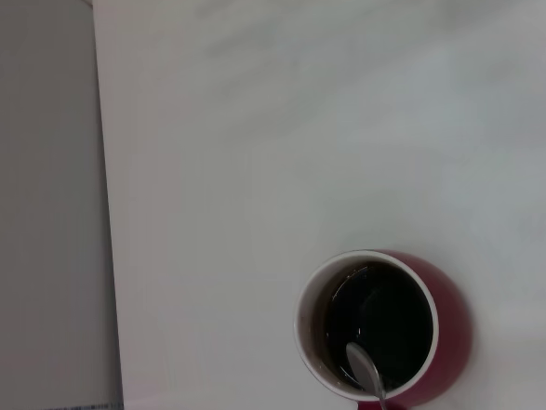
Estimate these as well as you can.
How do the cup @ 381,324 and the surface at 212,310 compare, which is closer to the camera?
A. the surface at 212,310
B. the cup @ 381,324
B

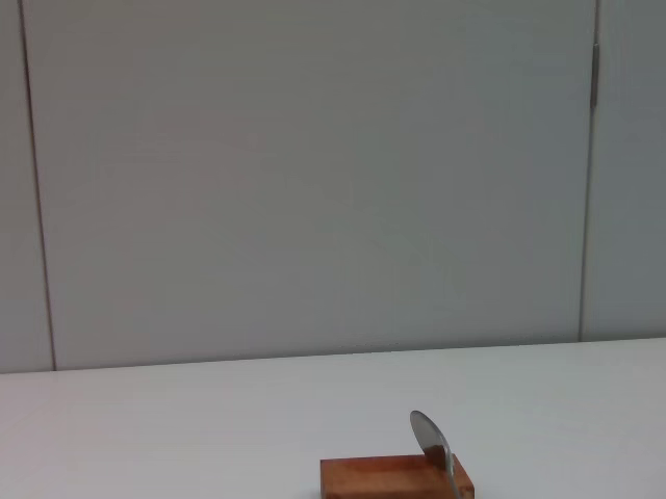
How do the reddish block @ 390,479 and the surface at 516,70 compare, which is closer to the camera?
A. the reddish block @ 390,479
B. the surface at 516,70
A

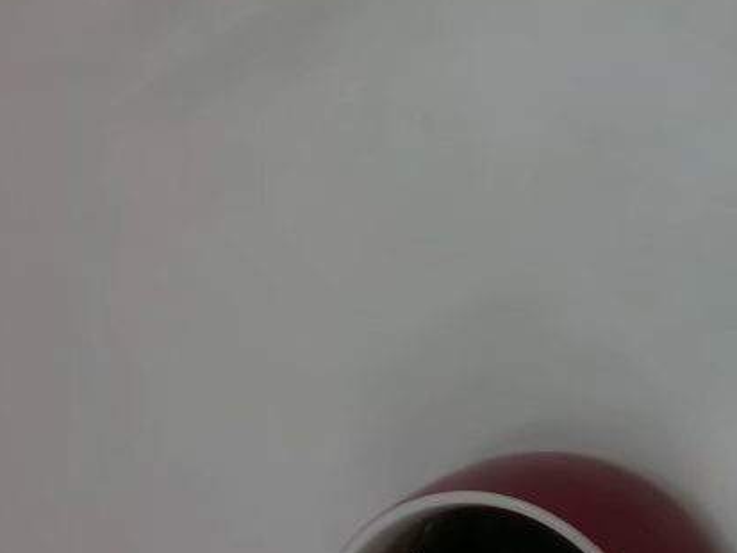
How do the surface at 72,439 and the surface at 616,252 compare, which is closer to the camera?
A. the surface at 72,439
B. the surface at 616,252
B

